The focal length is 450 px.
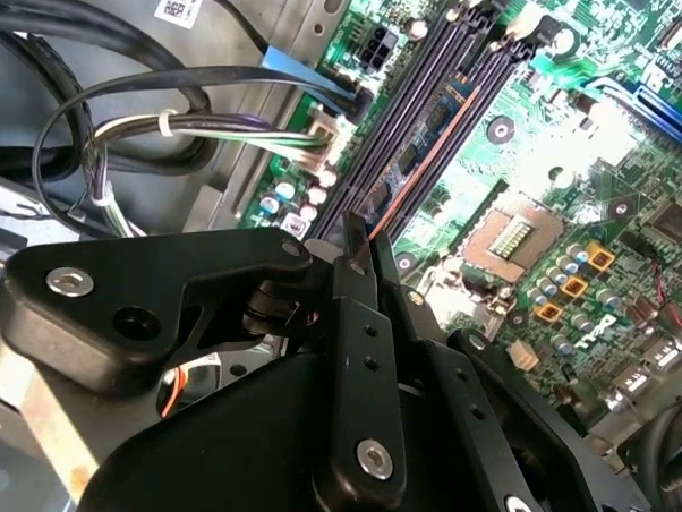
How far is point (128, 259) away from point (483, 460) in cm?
6.8

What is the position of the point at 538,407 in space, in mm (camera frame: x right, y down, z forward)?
(44, 34, 99)

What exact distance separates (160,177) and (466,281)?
0.16 m

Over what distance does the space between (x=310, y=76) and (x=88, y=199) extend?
0.09 meters

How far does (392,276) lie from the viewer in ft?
0.43

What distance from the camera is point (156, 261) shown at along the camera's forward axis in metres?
0.08

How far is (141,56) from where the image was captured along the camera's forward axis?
148mm

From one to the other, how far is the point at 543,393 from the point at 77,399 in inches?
10.60

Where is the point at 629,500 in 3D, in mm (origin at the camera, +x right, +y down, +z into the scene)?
(53, 45, 81)

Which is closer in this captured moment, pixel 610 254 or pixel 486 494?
pixel 486 494

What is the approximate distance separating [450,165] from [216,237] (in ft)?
0.42

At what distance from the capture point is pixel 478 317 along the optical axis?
0.761ft

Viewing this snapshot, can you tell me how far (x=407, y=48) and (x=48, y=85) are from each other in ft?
0.42

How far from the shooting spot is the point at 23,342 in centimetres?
6.4

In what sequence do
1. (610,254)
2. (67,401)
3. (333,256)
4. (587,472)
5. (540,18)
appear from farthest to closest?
1. (610,254)
2. (540,18)
3. (333,256)
4. (587,472)
5. (67,401)

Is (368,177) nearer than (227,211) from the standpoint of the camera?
Yes

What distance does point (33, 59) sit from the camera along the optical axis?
0.15m

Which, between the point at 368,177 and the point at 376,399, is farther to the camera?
the point at 368,177

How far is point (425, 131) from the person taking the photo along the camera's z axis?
0.606ft

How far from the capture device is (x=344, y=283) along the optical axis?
0.11 meters

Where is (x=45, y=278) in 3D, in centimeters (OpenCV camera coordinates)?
(-4.4, 0.3, 6.6)

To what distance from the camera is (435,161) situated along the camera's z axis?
19.0cm

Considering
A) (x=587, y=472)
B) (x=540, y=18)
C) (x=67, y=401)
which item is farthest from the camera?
(x=540, y=18)
